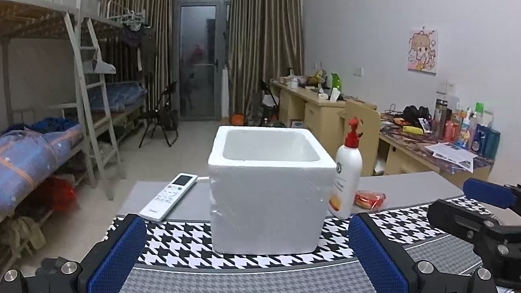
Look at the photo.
> I'd like to know the width of the white foam box.
(A) 164 millimeters
(B) 75 millimeters
(A)
> Is the white remote nearer to the camera than the white foam box, or the other way round?
(A) the white foam box
(B) the white remote
(A)
> What distance is there between the white remote seen at 161,205 and the white foam box seen at 270,176?
(A) 254 millimeters
(B) 377 millimeters
(A)
